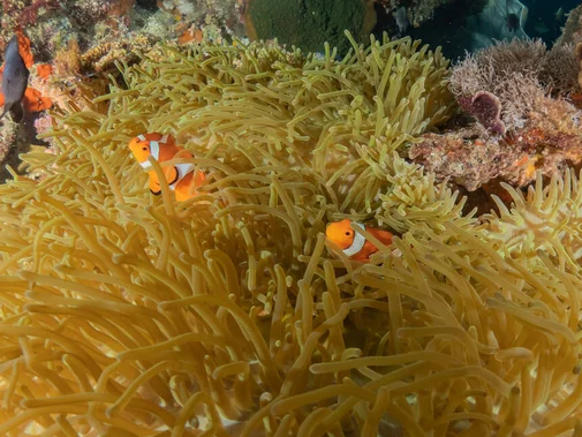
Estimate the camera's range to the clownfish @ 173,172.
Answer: Around 62 cm.
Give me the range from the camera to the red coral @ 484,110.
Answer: Around 67 cm.
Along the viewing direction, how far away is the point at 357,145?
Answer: Around 67 cm.
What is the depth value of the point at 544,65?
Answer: Around 69 cm.
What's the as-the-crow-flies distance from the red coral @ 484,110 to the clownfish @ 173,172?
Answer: Around 34 cm.
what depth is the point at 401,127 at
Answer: Around 70 cm.
